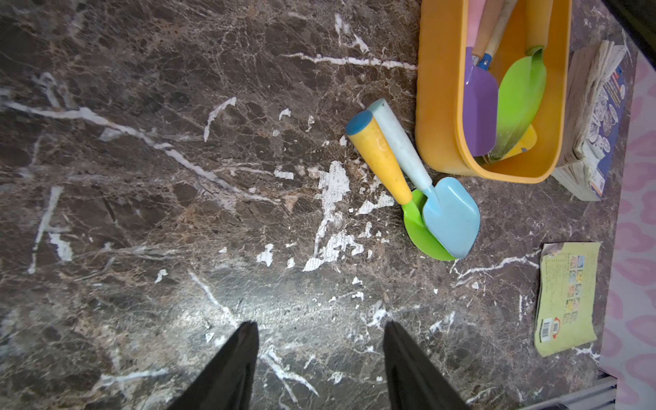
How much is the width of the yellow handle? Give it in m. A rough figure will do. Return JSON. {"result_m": 0.02}
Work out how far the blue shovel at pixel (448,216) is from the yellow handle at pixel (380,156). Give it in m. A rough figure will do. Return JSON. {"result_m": 0.13}
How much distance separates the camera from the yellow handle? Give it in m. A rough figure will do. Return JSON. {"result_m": 0.20}
